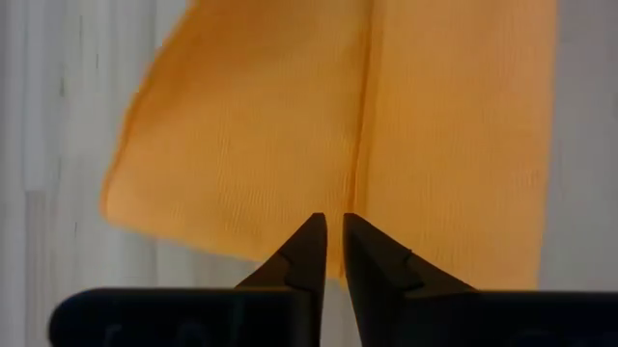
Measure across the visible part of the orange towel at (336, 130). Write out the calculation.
Physical span ≈ 22.3 cm
Edges: (128, 115), (547, 146)
Apparent span = √((547 − 128)² + (146 − 115)²) = 420 px
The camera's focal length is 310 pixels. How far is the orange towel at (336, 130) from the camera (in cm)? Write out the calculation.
Distance from the camera = focal length × physical span / apparent span = 310 × 22.3 / 420 = 16.5 cm
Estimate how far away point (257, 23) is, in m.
0.17
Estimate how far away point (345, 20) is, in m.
0.16
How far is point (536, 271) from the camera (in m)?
0.14
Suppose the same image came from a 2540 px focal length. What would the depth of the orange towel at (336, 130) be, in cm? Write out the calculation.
Distance from the camera = focal length × physical span / apparent span = 2540 × 22.3 / 420 = 134.9 cm
